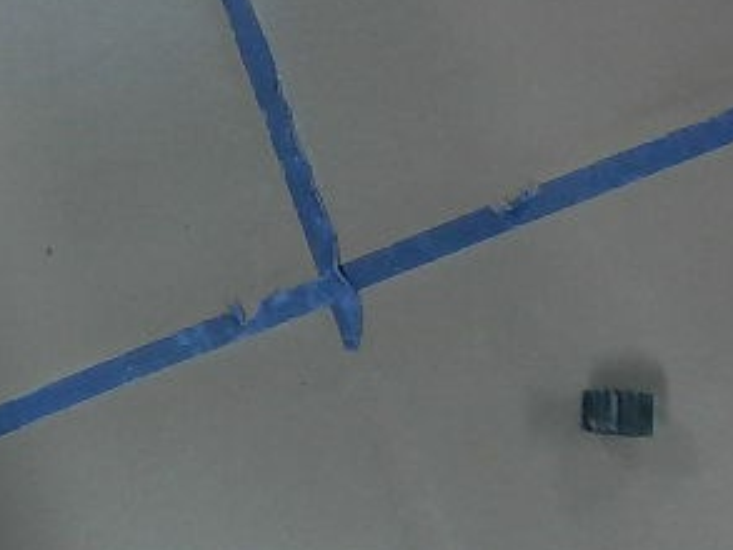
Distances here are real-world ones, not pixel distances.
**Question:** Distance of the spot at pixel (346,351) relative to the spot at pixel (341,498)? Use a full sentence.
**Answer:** Measured point to point, the spot at pixel (341,498) and the spot at pixel (346,351) are 4.7 centimetres apart.

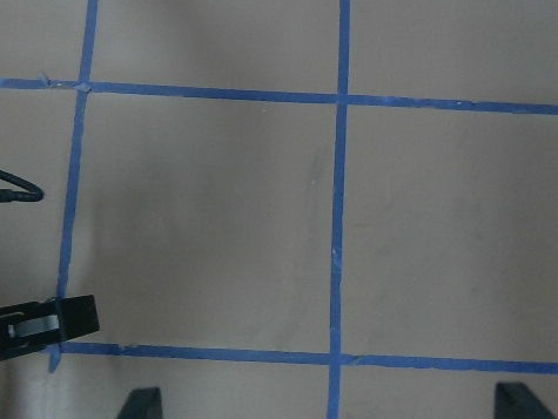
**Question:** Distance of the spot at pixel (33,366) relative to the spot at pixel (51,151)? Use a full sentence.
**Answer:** Measured point to point, the spot at pixel (51,151) and the spot at pixel (33,366) are 19.3 centimetres apart.

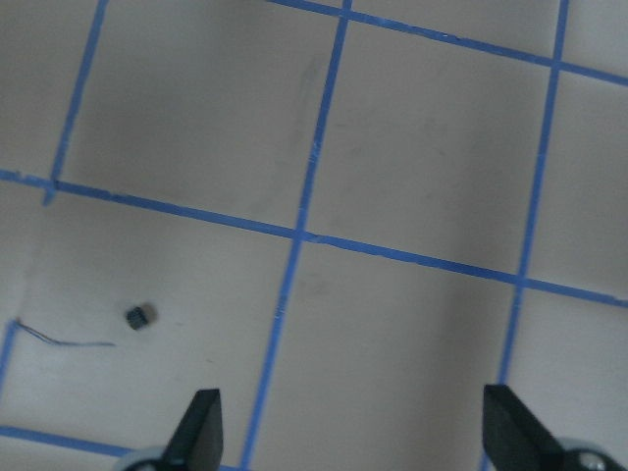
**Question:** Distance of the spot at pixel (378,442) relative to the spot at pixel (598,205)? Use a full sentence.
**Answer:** Measured point to point, the spot at pixel (598,205) and the spot at pixel (378,442) are 34.3 centimetres apart.

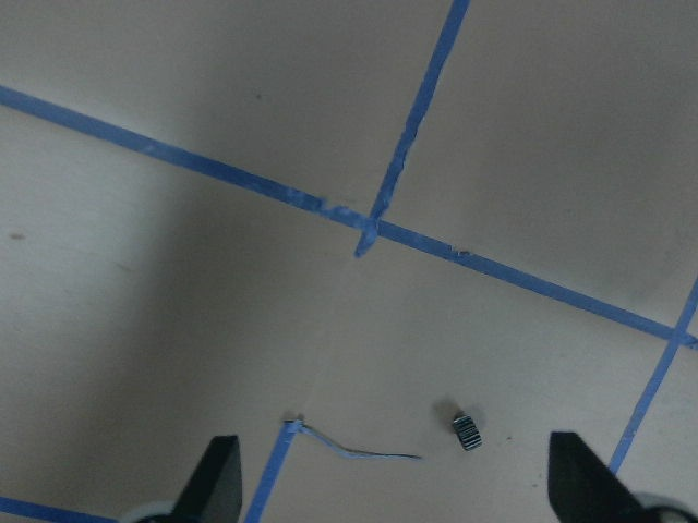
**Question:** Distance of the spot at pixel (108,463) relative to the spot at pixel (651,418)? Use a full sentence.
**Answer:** Measured point to point, the spot at pixel (651,418) and the spot at pixel (108,463) are 35.8 centimetres apart.

